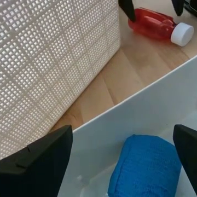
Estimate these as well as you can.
Input: How much approach distance remains between the fingertips and the blue roll at (x=145, y=164)?
Output: 0.5 in
Input: Checking alignment with the blue roll at (x=145, y=164): does the arm go left or right?
Output: right
Input: Tell me whether the hand should shift up or down, as the wrist camera sees it, to point at the blue roll at (x=145, y=164).
Output: down
